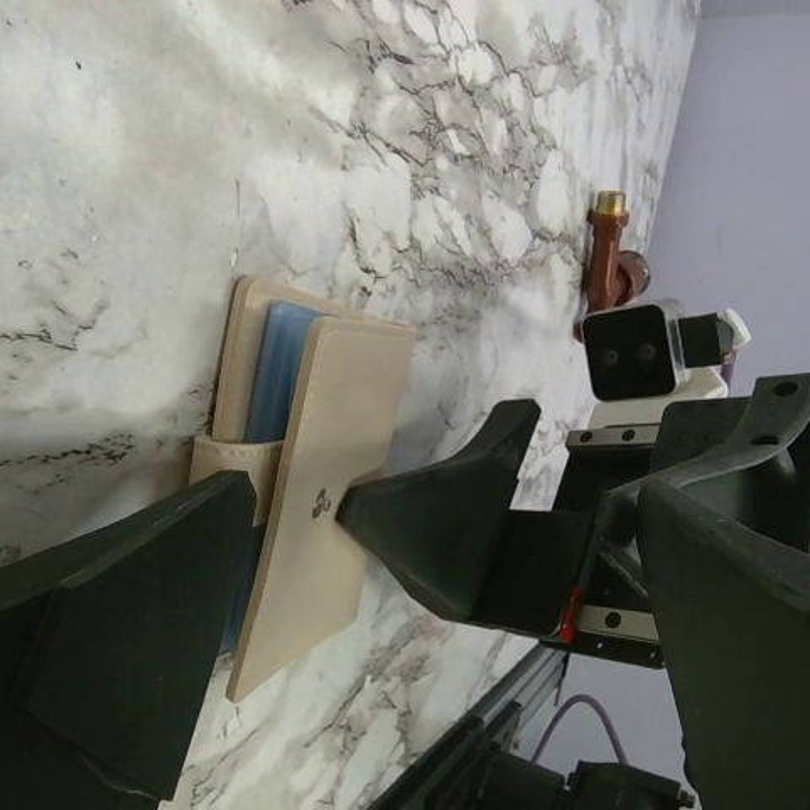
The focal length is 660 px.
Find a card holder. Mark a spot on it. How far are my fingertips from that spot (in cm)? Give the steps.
Where the fingertips would meet: at (435, 496), depth ~ 14.9 cm
Card holder: at (355, 361), depth ~ 18.4 cm
Forward = object depth - fingertip depth = 18.4 - 14.9 = 3.5 cm
Right of the fingertips ~ -2.4 cm
Down from the fingertips ~ -3.3 cm
Total distance = sqrt(forward**2 + right**2 + down**2) = sqrt(3.5**2 + (-2.4)**2 + (-3.3)**2) = 5.4 cm
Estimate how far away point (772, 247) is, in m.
0.719
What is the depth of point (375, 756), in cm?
31.3
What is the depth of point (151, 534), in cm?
10.4
